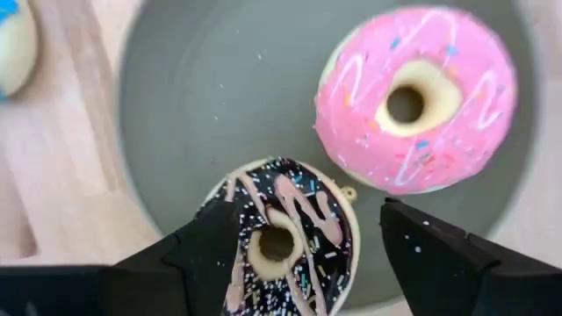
**With a tolerance of 0.044 m, is the gripper pointed at the dark brown-sprinkled donut near (x=279, y=237)? Return a boolean.**
True

**What's the left-right and up-down distance between where the gripper is pointing and the pink donut near (x=413, y=97), in meters? Reply in plain English.**
Getting the TCP in line with the pink donut near (x=413, y=97) takes 0.053 m right and 0.036 m up.

**As the gripper's camera sees it, which way, up or down, to aim at the grey plate near (x=203, y=97)? Reply in plain English.**
To face the grey plate near (x=203, y=97) head-on, the arm should shift in its camera frame up.

**how far till the fingertips are even with the pink donut near (x=413, y=97)
Report lengths in meters. Reply in plain English.**
Projected onto the approach axis, the distance from the fingertips to the pink donut near (x=413, y=97) comes to 0.042 m.

